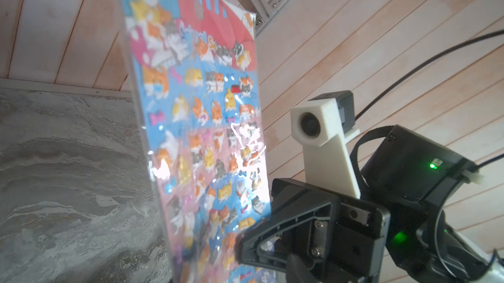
I need to point straight at the pink-and-blue cat sticker sheet seen at (189, 35). How much left/right, how much up/down, in inches? A rough figure will do. 1 to the left; 4 up
Tool tip moves 2in along its heading. Still short of the pink-and-blue cat sticker sheet seen at (189, 35) afterwards? no
